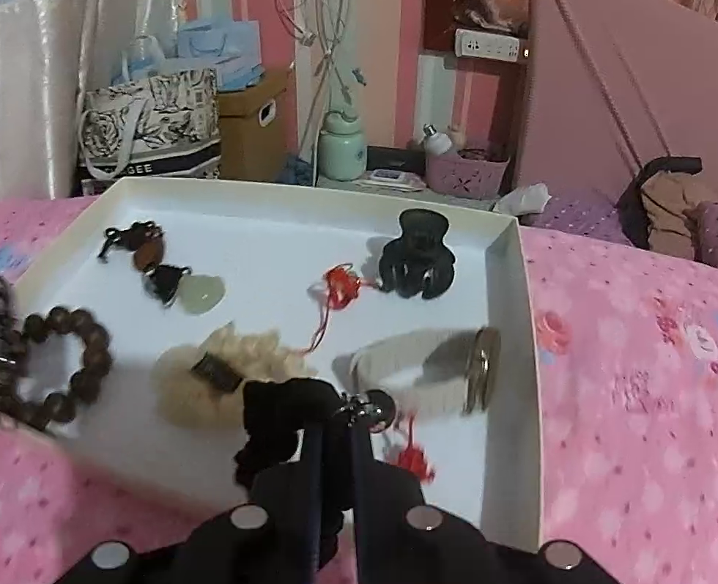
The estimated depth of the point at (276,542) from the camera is 6.5 cm.
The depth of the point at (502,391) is 23.9 cm.
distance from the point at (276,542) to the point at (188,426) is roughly 17.4 cm
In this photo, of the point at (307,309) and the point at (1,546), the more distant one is the point at (307,309).
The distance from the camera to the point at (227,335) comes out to 23.6 cm.
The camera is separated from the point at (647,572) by 15.5 cm.
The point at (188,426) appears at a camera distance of 21.8 cm.
